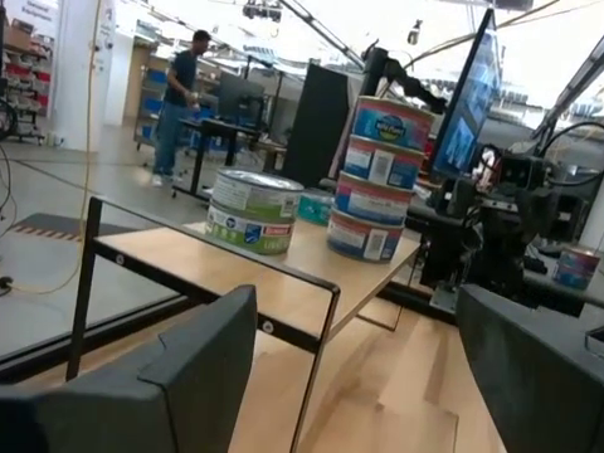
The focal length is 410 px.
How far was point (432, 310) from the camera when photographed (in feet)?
2.398

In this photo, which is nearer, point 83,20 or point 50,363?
point 50,363

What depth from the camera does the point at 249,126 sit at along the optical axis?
16.245 feet

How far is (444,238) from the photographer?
105.1 cm

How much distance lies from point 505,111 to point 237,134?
2.939m

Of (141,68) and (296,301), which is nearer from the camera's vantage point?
(296,301)

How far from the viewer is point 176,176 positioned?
5078mm

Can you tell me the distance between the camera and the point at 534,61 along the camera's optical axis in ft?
12.738

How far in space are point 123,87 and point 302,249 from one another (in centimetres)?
543.4

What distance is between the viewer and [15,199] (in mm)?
3344

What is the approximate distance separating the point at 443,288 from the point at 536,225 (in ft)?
1.205

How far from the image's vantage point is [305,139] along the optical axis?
12.108 ft

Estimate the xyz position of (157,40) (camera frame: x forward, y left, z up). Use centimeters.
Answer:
(500.3, 173.4, 224.0)

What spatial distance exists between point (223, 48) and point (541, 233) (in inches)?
194.66

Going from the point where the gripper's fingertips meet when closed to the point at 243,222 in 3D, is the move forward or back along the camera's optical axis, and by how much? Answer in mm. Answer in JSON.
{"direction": "forward", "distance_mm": 256}

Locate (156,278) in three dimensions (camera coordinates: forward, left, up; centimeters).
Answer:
(29.6, 10.4, -3.7)

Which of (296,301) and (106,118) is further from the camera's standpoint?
(106,118)

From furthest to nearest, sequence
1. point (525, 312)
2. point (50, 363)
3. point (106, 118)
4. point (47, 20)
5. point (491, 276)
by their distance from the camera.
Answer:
point (106, 118)
point (47, 20)
point (491, 276)
point (50, 363)
point (525, 312)

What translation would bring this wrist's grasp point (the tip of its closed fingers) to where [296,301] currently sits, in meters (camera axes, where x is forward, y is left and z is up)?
(0.184, 0.019, -0.033)

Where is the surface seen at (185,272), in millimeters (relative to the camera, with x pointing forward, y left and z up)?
(297, 83, -33)

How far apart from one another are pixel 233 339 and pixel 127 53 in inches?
225.04

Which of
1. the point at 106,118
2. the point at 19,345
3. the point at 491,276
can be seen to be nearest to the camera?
the point at 491,276

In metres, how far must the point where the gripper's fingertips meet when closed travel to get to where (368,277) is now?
0.283

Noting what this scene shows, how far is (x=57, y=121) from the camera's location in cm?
492.7

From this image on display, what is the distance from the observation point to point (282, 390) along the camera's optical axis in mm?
427

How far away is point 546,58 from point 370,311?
4281 mm

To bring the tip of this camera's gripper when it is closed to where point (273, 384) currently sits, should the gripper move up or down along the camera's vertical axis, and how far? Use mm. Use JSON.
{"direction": "down", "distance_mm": 148}
